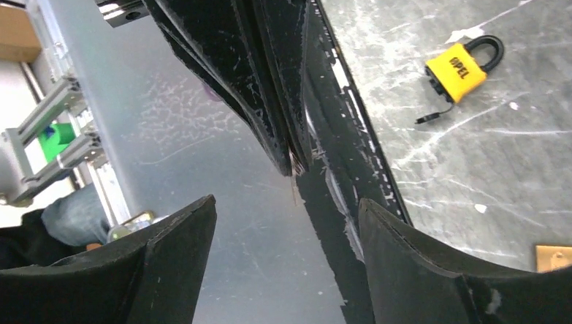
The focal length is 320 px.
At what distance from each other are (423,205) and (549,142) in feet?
0.43

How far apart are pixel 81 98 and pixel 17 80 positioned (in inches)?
83.51

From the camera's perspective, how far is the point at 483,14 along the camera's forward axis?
295 mm

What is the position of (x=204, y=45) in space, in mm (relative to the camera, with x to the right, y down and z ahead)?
(-23, -33, 91)

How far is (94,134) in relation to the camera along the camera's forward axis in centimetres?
63.8

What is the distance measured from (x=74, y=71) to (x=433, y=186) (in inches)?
27.34

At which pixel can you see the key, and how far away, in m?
(296,162), 0.140 m

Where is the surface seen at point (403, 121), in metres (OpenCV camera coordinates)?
(0.131, -0.045, 0.347)

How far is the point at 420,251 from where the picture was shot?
0.08m

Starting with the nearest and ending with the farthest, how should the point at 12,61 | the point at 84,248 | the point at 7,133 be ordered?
the point at 7,133, the point at 84,248, the point at 12,61

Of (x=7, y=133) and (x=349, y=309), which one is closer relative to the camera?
(x=349, y=309)

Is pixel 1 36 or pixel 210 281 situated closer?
pixel 210 281

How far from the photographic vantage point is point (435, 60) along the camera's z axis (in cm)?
30.0

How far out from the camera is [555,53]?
0.27 m

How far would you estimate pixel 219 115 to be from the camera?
18.66 inches

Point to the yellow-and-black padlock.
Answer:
(457, 71)

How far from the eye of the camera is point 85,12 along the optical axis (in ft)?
1.97

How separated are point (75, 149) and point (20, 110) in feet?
6.49

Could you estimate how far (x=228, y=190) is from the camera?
1.610 feet
